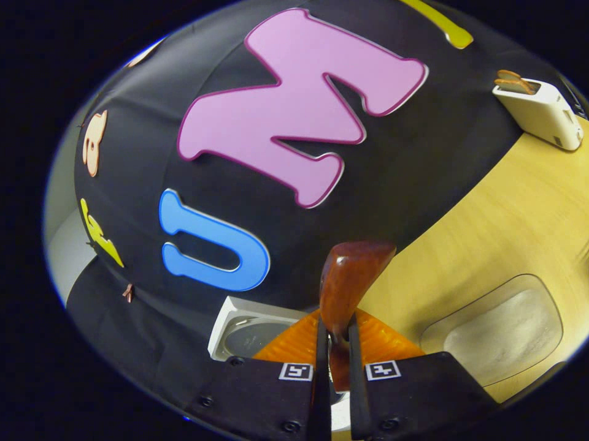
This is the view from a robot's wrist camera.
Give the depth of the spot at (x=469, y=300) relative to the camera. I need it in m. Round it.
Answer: 0.23 m
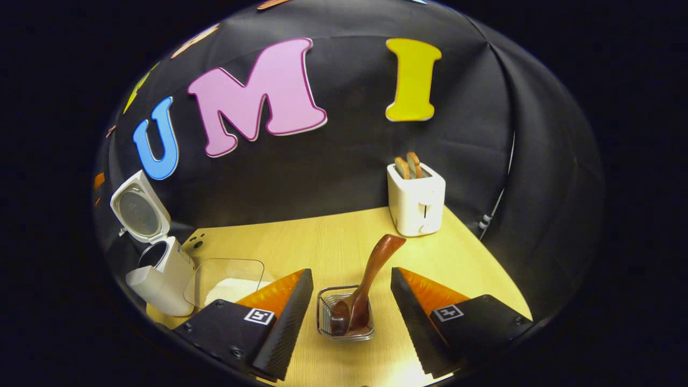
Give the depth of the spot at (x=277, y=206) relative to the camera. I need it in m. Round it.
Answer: 0.53 m
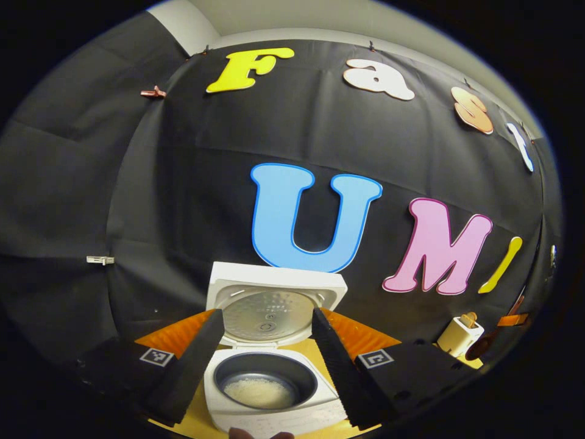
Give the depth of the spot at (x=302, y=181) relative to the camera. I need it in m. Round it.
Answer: 0.49 m
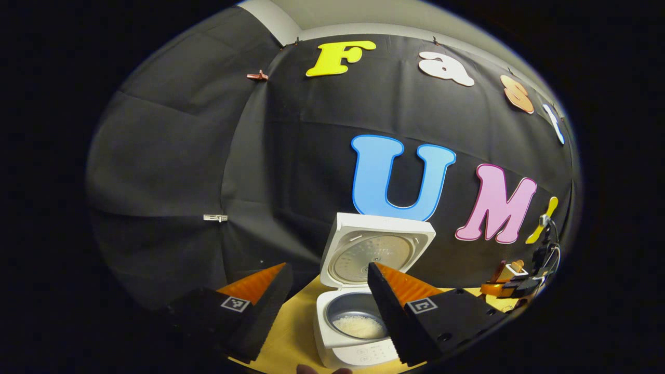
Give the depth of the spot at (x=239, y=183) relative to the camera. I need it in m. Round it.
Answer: 0.58 m
